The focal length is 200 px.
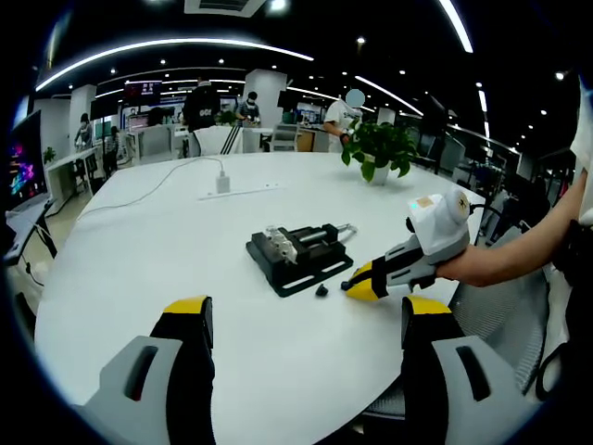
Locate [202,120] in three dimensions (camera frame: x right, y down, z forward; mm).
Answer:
(-1347, -1260, 2118)

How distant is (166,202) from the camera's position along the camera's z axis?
450 mm

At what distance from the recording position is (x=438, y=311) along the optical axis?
76 millimetres

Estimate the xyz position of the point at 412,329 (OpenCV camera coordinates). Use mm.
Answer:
(50, 53, 70)

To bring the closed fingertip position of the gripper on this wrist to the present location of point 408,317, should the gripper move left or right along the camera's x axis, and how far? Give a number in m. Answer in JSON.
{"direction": "right", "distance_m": 0.051}

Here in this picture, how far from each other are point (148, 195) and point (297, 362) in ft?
2.029

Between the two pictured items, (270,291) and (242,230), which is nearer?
(270,291)

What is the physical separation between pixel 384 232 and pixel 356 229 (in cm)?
8.3

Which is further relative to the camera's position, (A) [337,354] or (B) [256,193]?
(B) [256,193]

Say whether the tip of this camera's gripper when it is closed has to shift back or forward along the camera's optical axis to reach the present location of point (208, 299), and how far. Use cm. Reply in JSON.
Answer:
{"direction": "back", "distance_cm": 1.9}

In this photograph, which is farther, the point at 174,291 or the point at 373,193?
the point at 373,193

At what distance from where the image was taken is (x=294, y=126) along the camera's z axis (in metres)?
3.355

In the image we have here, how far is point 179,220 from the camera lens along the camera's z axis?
387 mm

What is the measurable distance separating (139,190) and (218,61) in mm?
5612

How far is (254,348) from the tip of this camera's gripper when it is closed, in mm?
125

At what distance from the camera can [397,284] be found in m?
0.208

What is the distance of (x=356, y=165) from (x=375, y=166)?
419mm

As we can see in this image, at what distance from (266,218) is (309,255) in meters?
0.191

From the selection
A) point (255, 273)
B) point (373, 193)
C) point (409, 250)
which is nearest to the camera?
point (409, 250)

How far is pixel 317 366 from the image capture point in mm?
167

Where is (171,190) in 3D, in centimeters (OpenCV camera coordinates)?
(-43.0, -8.1, 52.9)

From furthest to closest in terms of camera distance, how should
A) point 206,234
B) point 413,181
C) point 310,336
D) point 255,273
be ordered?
1. point 413,181
2. point 206,234
3. point 255,273
4. point 310,336

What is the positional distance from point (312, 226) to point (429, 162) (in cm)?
191.3

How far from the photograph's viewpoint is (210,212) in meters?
0.437

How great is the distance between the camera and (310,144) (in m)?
5.461

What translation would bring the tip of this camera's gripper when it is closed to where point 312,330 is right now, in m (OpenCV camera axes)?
(0.007, 0.083, 0.096)

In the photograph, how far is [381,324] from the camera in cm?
22.2
